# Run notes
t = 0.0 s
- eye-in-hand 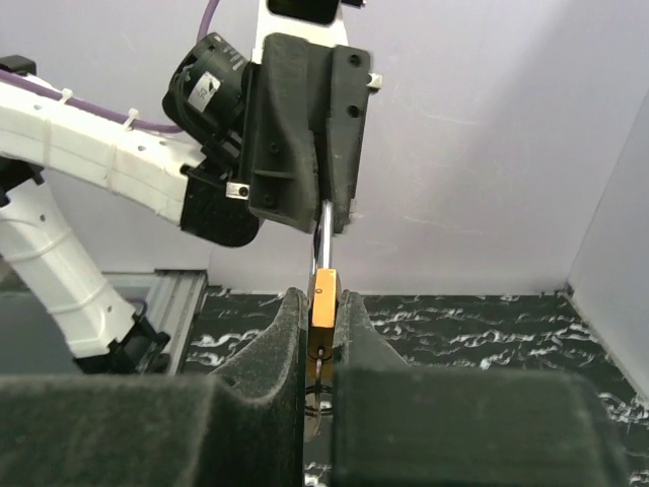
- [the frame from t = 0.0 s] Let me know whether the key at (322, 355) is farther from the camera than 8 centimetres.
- Yes
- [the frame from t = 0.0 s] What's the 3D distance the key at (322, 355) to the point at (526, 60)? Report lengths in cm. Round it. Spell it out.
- Seventy centimetres
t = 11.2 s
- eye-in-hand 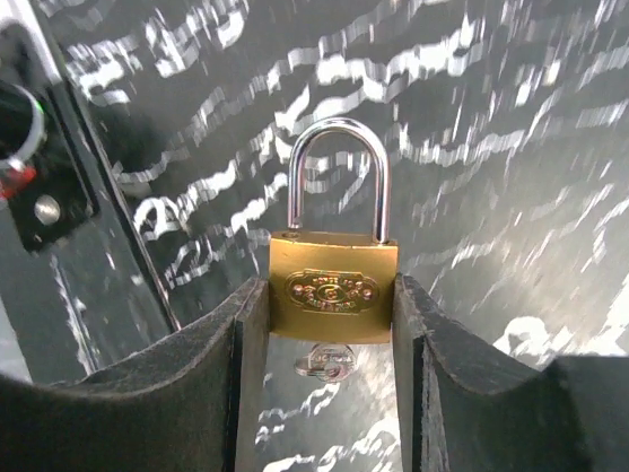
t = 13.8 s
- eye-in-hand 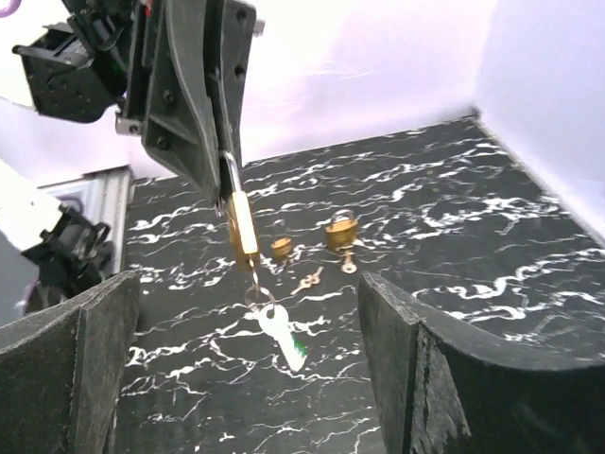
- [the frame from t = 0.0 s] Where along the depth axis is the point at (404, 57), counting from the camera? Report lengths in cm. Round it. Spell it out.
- Sixty-five centimetres
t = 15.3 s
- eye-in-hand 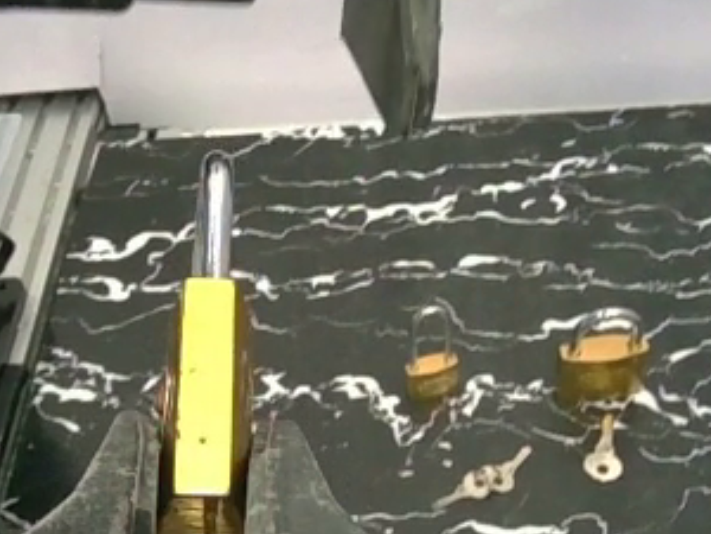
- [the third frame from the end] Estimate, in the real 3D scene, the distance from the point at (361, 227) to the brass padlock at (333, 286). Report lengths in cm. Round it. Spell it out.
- Nineteen centimetres
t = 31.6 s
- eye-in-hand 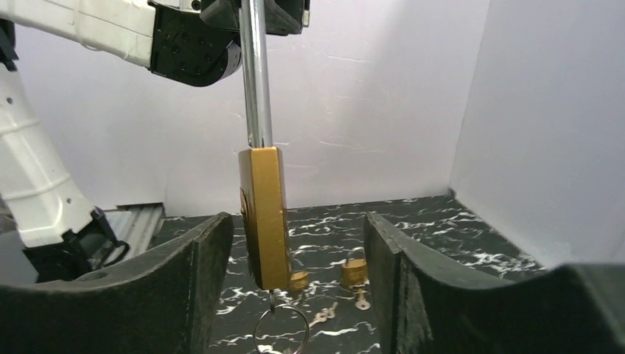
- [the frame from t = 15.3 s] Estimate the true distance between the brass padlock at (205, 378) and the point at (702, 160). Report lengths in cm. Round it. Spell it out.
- Sixty-six centimetres
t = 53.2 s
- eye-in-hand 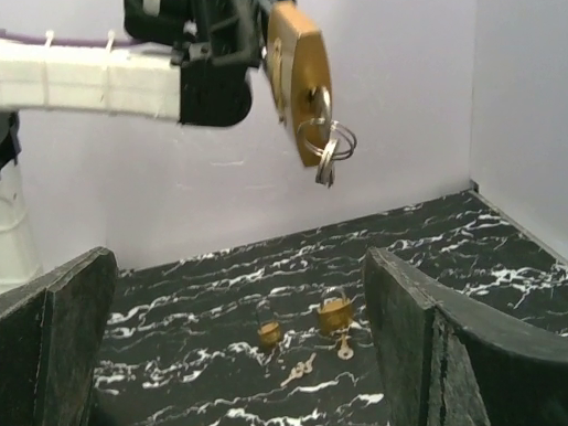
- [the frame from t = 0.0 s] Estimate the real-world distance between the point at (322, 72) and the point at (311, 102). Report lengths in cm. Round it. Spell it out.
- Two centimetres
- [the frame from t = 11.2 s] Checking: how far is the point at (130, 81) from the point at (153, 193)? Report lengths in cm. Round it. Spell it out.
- Ten centimetres
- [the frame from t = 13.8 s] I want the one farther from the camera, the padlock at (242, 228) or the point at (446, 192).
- The point at (446, 192)
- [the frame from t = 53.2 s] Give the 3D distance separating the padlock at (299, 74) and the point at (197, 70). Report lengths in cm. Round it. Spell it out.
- Twenty-four centimetres
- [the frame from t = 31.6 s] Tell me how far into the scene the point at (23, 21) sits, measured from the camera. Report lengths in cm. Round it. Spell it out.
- Twenty-seven centimetres
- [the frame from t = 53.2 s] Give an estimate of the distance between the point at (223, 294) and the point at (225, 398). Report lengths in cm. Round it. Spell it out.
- Twenty centimetres
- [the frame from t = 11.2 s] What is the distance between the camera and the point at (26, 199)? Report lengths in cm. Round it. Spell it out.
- Forty-one centimetres
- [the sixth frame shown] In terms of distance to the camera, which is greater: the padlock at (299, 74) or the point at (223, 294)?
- The point at (223, 294)
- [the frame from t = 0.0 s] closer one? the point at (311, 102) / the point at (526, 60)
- The point at (311, 102)
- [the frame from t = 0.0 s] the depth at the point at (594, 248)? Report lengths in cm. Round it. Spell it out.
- Eighty-one centimetres
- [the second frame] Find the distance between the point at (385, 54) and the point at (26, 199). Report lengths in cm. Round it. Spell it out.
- Thirty centimetres
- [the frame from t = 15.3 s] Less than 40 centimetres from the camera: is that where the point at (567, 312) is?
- No
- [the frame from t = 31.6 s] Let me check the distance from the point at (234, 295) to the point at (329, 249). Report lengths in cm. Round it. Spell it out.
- Twenty centimetres
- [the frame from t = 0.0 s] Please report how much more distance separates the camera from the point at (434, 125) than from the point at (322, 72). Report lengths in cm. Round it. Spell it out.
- Forty-six centimetres
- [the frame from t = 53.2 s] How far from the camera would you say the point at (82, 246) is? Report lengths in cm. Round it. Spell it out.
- Eighty-seven centimetres
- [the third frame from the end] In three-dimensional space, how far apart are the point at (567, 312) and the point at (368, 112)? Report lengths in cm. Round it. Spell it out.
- Twenty-five centimetres
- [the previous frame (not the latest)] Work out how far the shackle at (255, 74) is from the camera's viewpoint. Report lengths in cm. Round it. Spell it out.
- Eleven centimetres
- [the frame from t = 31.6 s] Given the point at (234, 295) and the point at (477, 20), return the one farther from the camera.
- The point at (477, 20)
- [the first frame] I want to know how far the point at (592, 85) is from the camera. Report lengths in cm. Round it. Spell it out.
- Sixty-seven centimetres
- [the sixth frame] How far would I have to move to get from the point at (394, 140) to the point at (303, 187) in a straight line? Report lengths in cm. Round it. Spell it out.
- Nineteen centimetres
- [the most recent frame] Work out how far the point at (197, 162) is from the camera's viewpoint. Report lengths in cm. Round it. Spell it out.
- Eighty-four centimetres
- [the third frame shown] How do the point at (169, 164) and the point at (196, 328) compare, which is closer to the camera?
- The point at (169, 164)
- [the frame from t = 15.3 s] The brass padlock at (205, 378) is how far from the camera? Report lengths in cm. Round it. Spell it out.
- Thirteen centimetres
